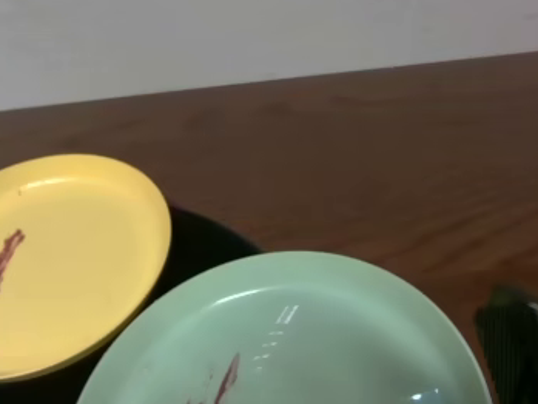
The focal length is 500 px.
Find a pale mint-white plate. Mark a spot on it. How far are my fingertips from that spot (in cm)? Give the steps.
Where the fingertips would meet: at (219, 334), depth ≈ 9.5 cm
Pale mint-white plate: at (295, 343), depth ≈ 27.5 cm
Forward = object depth − fingertip depth = 27.5 − 9.5 = 18.0 cm
Right of the fingertips ≈ 4.1 cm
Down from the fingertips ≈ 7.1 cm
Total distance = √(forward² + right² + down²) = √(18.0² + 4.1² + 7.1²) = 19.8 cm
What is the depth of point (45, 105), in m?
0.608
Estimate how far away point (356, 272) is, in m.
0.282
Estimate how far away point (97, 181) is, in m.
0.394
